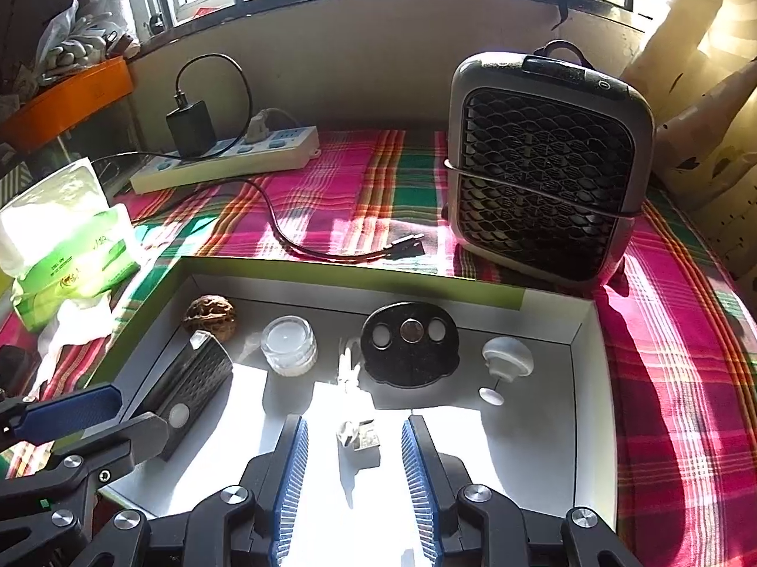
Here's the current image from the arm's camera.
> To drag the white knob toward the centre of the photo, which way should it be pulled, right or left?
Left
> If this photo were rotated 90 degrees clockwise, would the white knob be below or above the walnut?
Below
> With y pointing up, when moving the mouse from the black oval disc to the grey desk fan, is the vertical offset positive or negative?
Positive
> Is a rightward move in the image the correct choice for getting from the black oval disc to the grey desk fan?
Yes
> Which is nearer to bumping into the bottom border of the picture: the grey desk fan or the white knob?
The white knob
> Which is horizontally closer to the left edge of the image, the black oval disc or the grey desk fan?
The black oval disc
